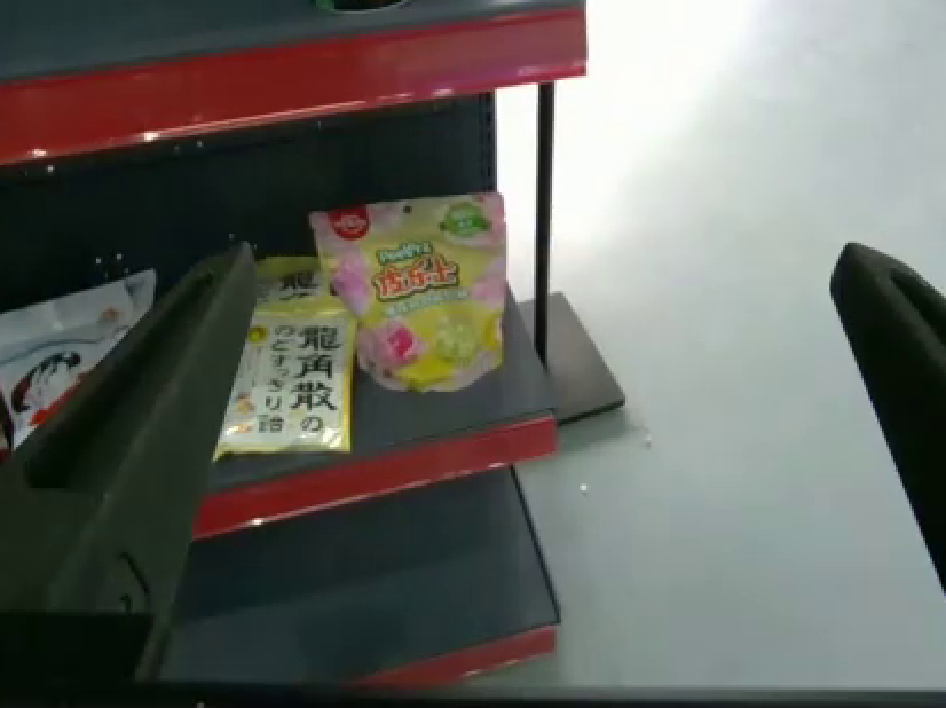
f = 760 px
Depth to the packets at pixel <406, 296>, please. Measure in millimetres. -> 701mm, roughly.
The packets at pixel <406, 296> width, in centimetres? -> Close to 14.9cm.
